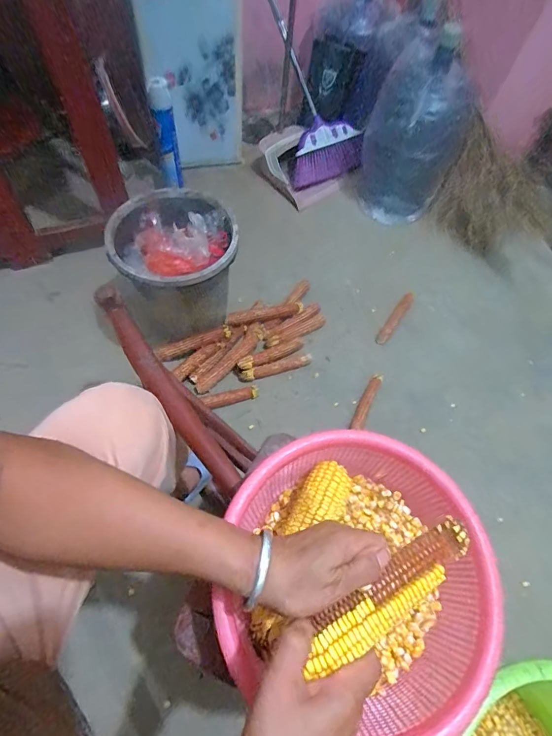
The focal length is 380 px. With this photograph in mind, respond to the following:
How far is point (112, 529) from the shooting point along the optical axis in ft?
0.923

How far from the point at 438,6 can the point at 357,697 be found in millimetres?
1662

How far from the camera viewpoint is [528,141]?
1.280 m

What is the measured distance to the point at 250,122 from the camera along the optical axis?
1553 mm

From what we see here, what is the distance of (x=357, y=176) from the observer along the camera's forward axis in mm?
1416

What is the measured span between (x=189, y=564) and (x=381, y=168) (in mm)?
1366

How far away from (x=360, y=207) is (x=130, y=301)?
36.62 inches

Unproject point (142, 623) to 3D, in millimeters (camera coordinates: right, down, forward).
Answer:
(-252, 481, 718)

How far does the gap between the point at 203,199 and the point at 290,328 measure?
1.263 ft

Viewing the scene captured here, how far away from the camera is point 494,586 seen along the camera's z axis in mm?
379

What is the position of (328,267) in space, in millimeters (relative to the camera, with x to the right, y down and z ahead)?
(167, -318, 1211)

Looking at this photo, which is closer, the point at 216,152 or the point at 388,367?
the point at 388,367

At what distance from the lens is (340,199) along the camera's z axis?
1388 millimetres

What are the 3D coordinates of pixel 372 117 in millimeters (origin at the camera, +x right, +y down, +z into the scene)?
(314, -814, 1238)

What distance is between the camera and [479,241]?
123.4 centimetres

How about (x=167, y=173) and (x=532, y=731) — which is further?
(x=167, y=173)

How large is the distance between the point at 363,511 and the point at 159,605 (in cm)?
52.0

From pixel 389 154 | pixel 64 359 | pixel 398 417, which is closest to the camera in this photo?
pixel 398 417

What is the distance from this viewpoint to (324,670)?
0.279 m

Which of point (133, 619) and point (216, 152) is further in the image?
point (216, 152)

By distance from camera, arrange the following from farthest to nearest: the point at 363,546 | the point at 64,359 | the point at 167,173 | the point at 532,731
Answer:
the point at 167,173, the point at 64,359, the point at 532,731, the point at 363,546

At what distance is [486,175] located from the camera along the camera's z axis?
1.152m

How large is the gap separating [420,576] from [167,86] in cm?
140.1
